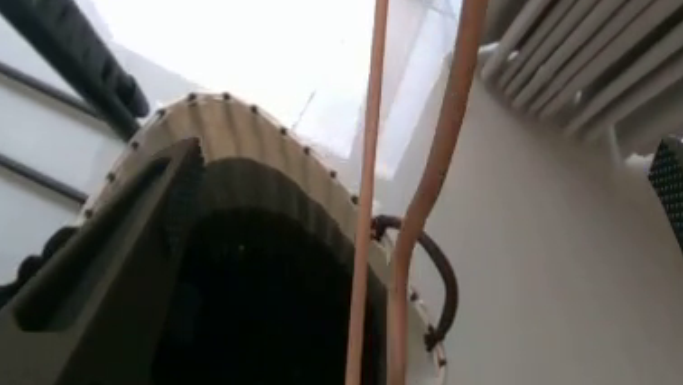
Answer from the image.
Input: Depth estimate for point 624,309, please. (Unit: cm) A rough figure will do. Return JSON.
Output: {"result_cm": 119}
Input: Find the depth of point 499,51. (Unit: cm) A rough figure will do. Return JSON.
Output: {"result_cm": 104}
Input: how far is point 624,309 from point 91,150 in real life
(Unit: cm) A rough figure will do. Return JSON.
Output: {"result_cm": 109}
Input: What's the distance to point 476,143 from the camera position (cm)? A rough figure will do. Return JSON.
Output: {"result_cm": 119}
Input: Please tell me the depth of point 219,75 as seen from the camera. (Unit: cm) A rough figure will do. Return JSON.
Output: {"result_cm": 105}
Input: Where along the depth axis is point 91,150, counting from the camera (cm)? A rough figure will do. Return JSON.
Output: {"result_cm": 104}
